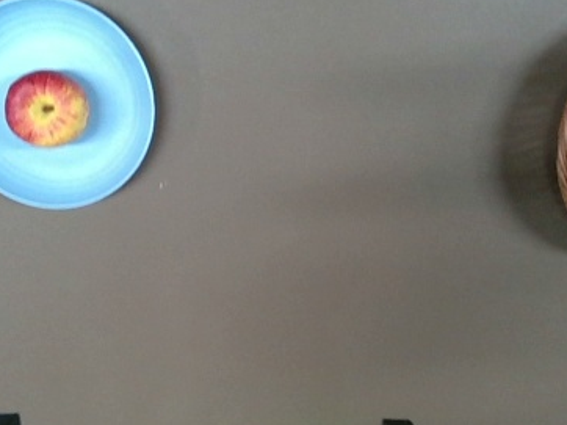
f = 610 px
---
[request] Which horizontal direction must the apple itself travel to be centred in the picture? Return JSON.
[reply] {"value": "right"}
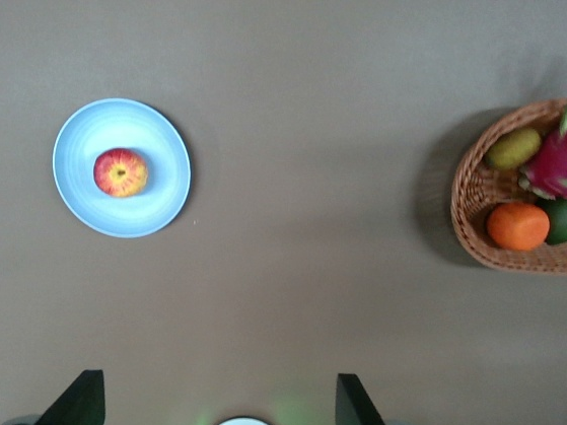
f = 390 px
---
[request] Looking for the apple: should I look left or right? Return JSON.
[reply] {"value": "left"}
